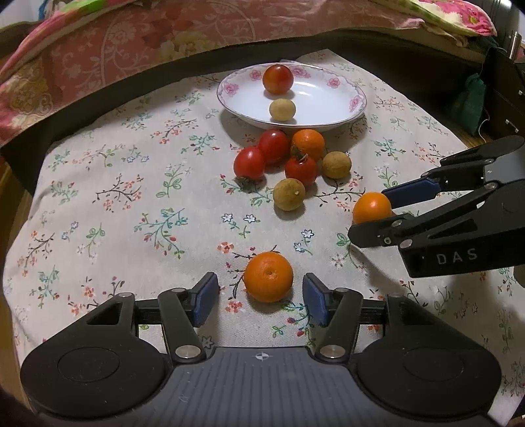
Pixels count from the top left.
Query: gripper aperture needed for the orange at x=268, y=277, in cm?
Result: About 3 cm across.
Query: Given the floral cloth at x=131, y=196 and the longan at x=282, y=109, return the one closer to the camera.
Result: The nearer one is the floral cloth.
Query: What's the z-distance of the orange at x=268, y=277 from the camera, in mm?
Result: About 140 mm.
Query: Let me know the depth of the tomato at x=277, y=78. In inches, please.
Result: Roughly 11 in.
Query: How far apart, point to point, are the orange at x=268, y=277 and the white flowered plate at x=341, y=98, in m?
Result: They're about 0.26 m apart.
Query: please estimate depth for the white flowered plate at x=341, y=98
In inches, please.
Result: Roughly 11 in from the viewpoint.
